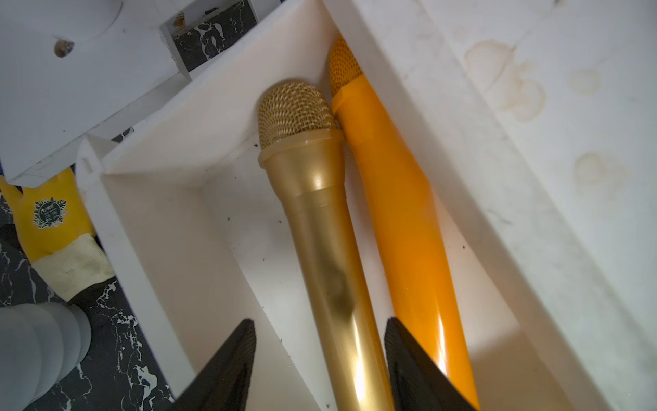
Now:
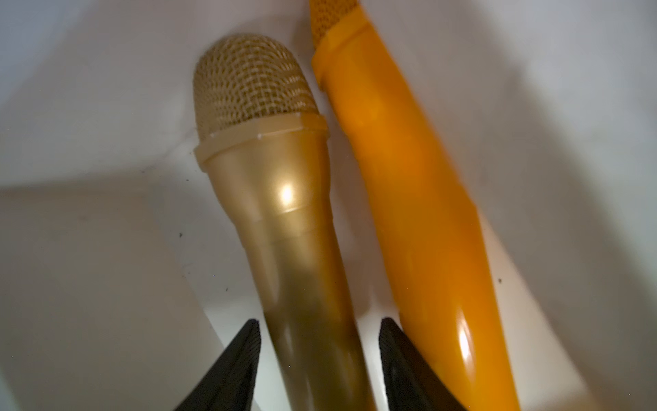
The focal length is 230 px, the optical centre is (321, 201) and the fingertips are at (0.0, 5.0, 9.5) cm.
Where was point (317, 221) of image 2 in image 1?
[336, 198]
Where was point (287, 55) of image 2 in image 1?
[319, 94]
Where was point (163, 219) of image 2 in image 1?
[214, 207]
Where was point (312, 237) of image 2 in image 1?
[333, 208]
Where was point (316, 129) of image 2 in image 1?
[337, 139]
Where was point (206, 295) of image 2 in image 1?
[246, 264]
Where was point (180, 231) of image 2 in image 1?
[228, 216]
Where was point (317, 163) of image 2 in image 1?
[337, 160]
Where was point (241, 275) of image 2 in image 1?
[273, 248]
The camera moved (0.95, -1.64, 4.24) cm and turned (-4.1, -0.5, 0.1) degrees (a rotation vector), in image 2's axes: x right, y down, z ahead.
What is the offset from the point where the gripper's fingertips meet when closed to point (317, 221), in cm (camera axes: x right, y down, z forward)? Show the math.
Match in image 1: (336, 198)
Lens distortion: small, but non-square pixels can throw off triangulation
Estimated depth ≈ 7.7 cm
Right of the camera = (x - centre x) * depth / focal length = (317 - 321) * 7.7 / 230 = -0.1 cm
Down from the camera = (y - centre y) * depth / focal length = (221 - 201) * 7.7 / 230 = 0.7 cm
From the fingertips = (right, down, depth) - fingertips = (-0.1, 0.7, 7.7) - (0.0, 5.0, 9.5) = (-0.1, -4.3, -1.8) cm
Between the fingers? no
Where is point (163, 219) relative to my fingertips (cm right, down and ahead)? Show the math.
Match in image 1: (214, 207)
Lens distortion: small
With the camera's turn undone = (214, 207) rotated by (4.1, 0.5, -0.1) degrees = (216, 191)
Shift in x = 216 - 163 = 53 px
Pixels from centre = 216 - 321 = -105 px
Depth = (focal length * move right - pixels from centre * move ahead) / shift = (230 * 0.95 - (-105) * 4.24) / 53 = (218.5 - (-445.2)) / 53 = 663.7 / 53 = 12.5 cm
Right of the camera = (x - centre x) * depth / focal length = (163 - 321) * 12.5 / 230 = -8.6 cm
Down from the camera = (y - centre y) * depth / focal length = (219 - 201) * 12.5 / 230 = 1.0 cm
From the fingertips = (right, down, depth) - fingertips = (-8.6, 1.0, 12.5) - (0.0, 5.0, 9.5) = (-8.6, -4.0, 3.0) cm
Between the fingers? no
